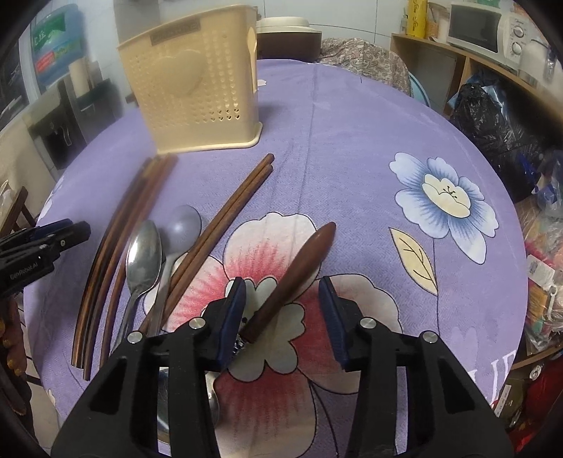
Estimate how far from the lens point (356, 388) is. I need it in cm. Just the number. 8.7
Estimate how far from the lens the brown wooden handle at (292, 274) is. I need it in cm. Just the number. 12.9
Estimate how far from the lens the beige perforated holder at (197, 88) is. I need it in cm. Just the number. 16.3
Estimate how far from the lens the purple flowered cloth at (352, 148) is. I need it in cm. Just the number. 21.4
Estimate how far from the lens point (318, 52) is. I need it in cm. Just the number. 57.4
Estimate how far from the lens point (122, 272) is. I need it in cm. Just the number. 12.9
